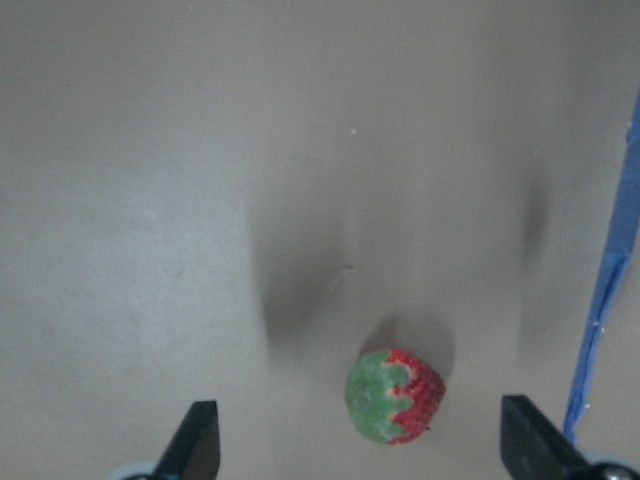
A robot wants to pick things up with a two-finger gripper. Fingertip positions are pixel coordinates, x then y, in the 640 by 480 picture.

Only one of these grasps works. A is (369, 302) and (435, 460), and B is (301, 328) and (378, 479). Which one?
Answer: A

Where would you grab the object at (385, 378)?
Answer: [[352, 308], [424, 464]]

